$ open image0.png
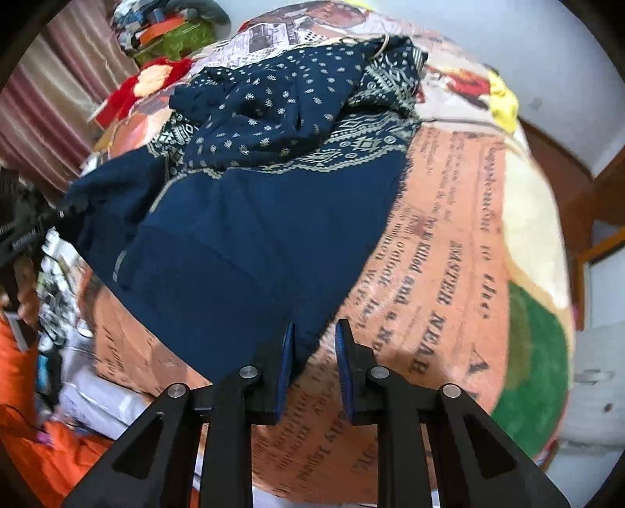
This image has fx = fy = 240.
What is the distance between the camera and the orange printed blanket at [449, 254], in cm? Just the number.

14.4

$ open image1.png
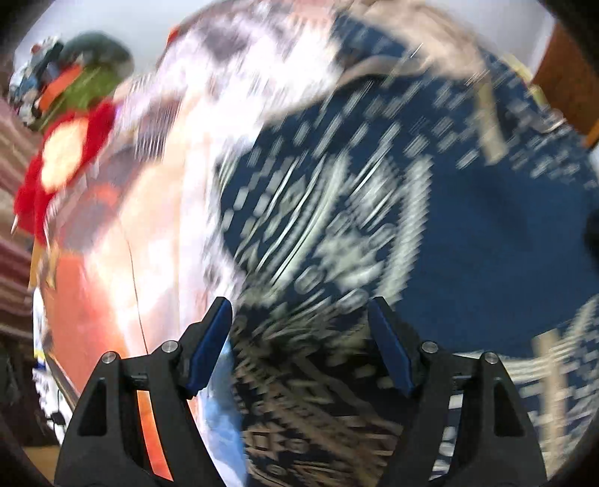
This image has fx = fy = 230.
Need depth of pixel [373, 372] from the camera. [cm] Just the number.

11.5

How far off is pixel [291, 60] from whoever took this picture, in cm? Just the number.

19.6

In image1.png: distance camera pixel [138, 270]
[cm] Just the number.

14.0

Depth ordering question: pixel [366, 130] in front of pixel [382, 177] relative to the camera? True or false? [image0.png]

False.

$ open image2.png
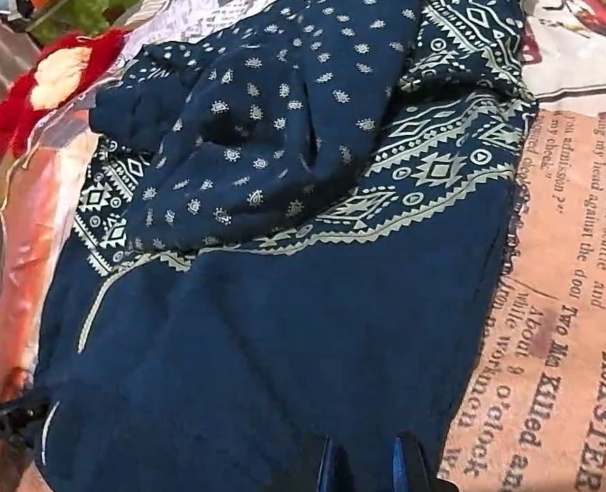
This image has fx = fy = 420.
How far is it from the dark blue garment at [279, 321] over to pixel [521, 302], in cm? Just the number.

10.4

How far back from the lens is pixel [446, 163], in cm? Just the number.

23.6

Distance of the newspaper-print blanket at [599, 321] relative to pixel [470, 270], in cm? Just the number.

6.4

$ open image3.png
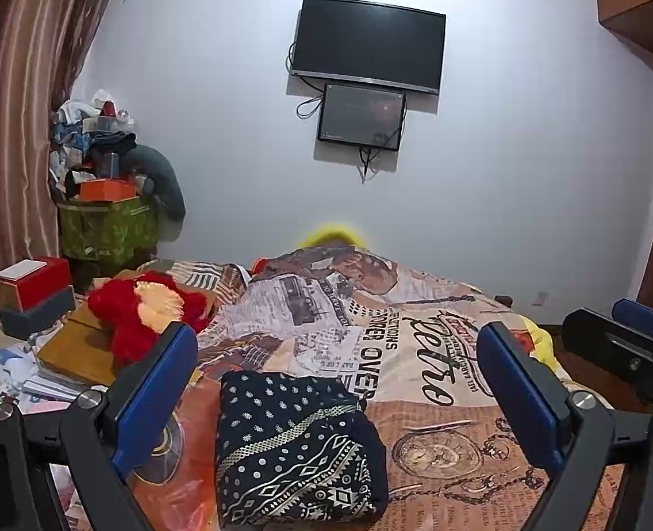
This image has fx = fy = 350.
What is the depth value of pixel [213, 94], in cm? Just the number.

166.2

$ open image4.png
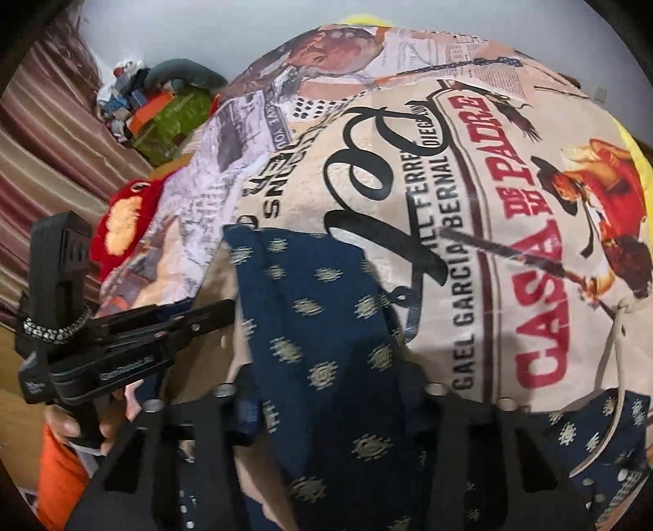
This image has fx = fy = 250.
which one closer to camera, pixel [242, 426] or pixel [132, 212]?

pixel [242, 426]

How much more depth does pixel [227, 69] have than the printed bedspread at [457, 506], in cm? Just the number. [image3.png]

131.6

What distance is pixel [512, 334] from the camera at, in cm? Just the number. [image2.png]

14.6

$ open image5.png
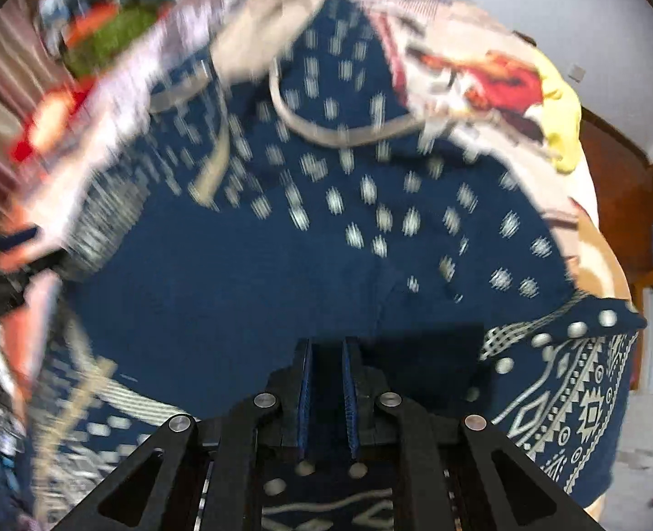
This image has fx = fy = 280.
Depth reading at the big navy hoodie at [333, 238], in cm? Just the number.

16.1

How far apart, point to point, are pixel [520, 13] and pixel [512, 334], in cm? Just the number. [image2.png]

28.1

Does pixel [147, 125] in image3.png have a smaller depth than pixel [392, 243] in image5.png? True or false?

False.

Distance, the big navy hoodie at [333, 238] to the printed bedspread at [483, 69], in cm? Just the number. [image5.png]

26.6

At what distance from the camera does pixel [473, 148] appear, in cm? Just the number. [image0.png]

21.9

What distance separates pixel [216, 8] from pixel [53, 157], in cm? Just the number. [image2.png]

33.6

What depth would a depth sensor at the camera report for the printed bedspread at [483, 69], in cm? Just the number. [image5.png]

21.3

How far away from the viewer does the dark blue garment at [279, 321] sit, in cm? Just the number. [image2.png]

17.3

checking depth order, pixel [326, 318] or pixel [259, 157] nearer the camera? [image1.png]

pixel [326, 318]

